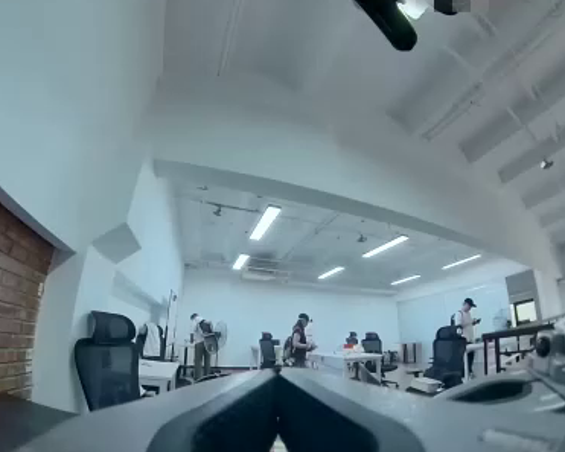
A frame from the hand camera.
Which object, the surface at column 418, row 203 or the surface at column 64, row 312, has more distance to the camera? Format: JSON
Answer: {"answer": "surface at column 418, row 203"}
Give an estimate of the distance between the surface at column 224, row 264 and the surface at column 418, row 203. Use metres. Format: JSON
Answer: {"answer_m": 4.09}
Give me the depth of the surface at column 188, row 270. Use metres. Format: JSON
Answer: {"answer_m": 4.77}
Distance from camera to the surface at column 183, row 110: does it exceed 0.7 meters? Format: JSON
Answer: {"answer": true}
